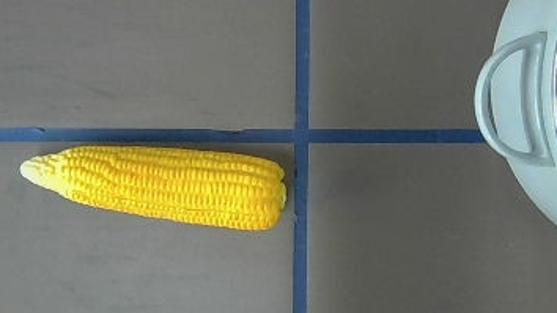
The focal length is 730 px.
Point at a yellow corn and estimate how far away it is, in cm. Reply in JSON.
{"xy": [222, 189], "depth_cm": 48.4}
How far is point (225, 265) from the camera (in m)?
0.54
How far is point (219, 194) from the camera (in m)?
0.48
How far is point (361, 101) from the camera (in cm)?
52.2
